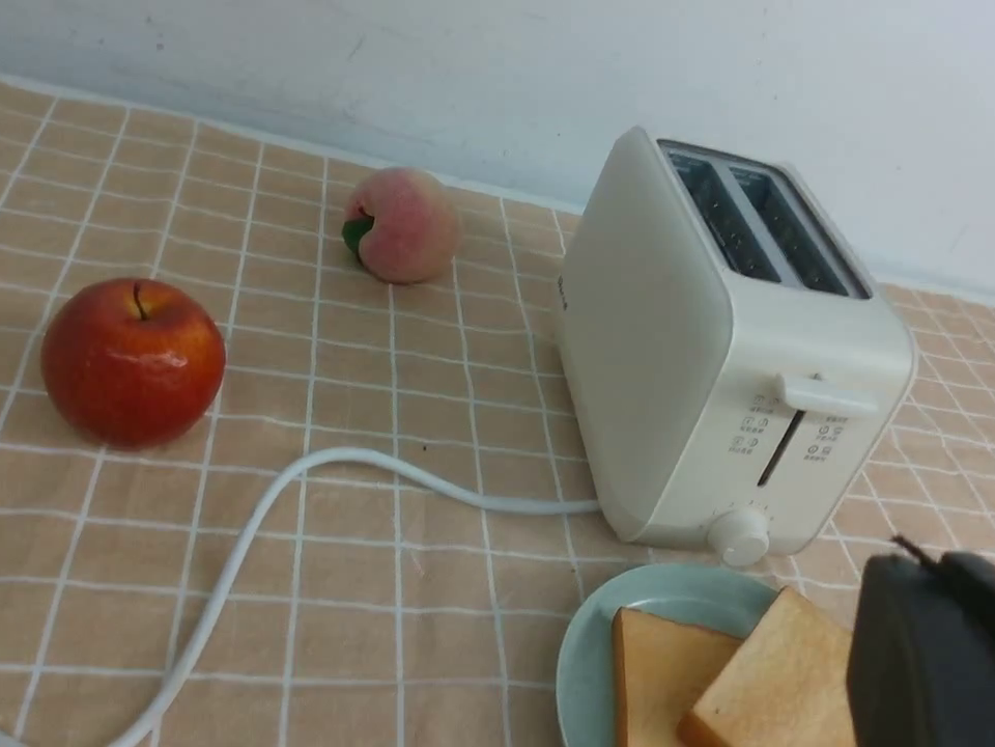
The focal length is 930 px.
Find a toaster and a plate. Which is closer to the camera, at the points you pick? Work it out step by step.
Toaster: at (736, 340), depth ≈ 42.5 cm
Plate: at (700, 595), depth ≈ 49.7 cm
Depths: 42.5 < 49.7
Closer: toaster
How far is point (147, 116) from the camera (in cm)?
67.5
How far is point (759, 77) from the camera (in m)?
0.797
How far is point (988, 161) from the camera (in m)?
0.892
